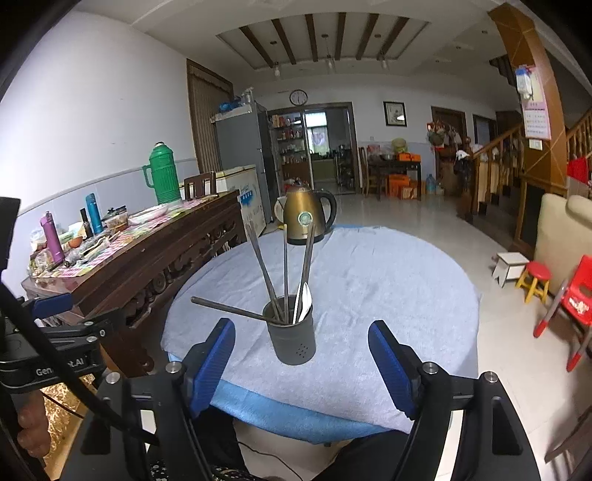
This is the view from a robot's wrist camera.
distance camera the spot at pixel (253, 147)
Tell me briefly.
Maybe 9.1 feet.

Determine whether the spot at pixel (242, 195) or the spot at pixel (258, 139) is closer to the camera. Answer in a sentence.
The closer one is the spot at pixel (242, 195).

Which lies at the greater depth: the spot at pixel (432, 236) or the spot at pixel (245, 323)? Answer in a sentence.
The spot at pixel (432, 236) is more distant.

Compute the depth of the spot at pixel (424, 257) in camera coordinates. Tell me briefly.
About 2.1 feet.

